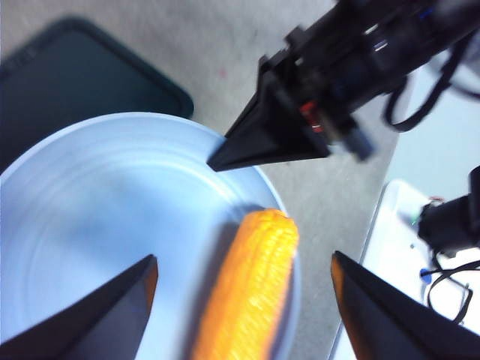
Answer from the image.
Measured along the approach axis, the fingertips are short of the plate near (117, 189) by 0.110 m.
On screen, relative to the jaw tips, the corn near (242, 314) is lower.
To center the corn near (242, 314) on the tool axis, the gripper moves 0.003 m left and 0.082 m down.
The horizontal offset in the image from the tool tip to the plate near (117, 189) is 0.088 m left.
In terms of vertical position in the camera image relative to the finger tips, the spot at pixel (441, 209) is further up.
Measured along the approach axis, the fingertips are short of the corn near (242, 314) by 0.065 m.
